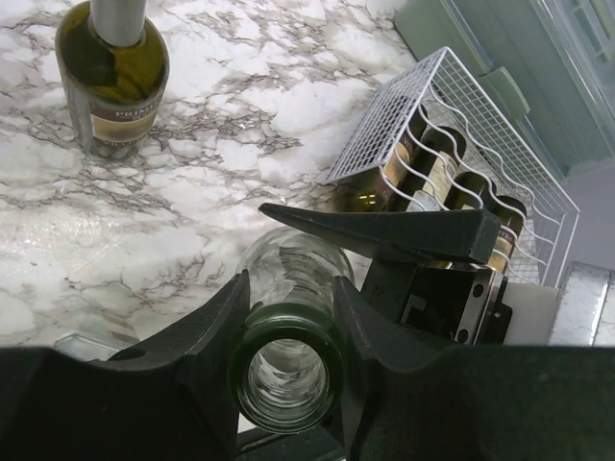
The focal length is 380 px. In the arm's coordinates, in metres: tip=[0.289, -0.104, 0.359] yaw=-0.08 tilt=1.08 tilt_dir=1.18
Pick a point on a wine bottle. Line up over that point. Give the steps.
Wine bottle: pixel (111, 55)
Spot straight below the gripper: (160, 282)
Gap right in the image ~ -0.069 m
Gap up in the image ~ 0.147 m
Image right, in the arm's axes = (cos(yaw), sin(yaw)) = (cos(-0.08), sin(-0.08)) = (0.997, -0.080)
Image up, in the arm's axes = (-sin(yaw), cos(yaw)) = (0.080, 0.997)
Move = gap right * image right + gap up * image up = -0.069 * (0.997, -0.080) + 0.147 * (0.080, 0.997) = (-0.057, 0.152) m
Target = tip + move = (0.289, -0.104) + (-0.057, 0.152) = (0.232, 0.048) m
Length of the move = sqrt((-0.057)**2 + 0.152**2) = 0.162 m
Lined up already (within 0.02 m)? 0.162 >= 0.02, so no
